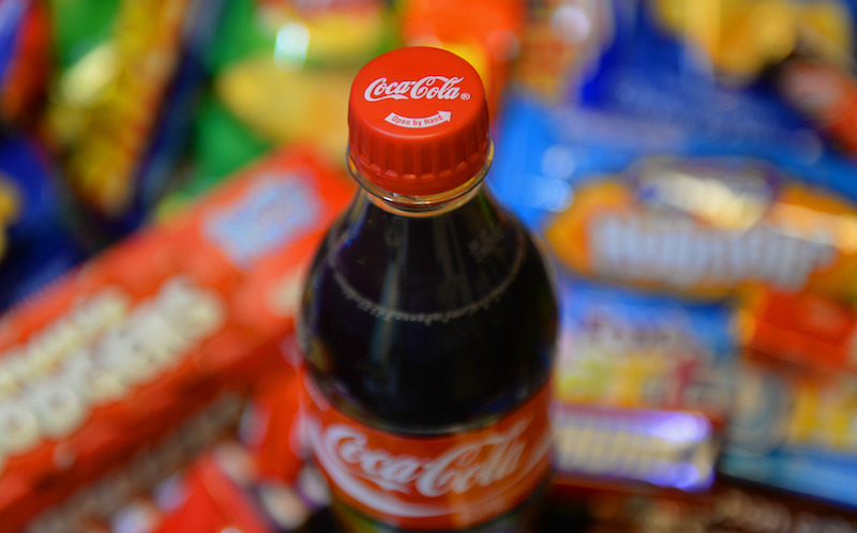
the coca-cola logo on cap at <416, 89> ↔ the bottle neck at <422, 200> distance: 0.9 inches
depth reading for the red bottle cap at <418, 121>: 10.2 inches
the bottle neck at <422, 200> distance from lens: 10.7 inches
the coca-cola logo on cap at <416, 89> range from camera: 10.5 inches
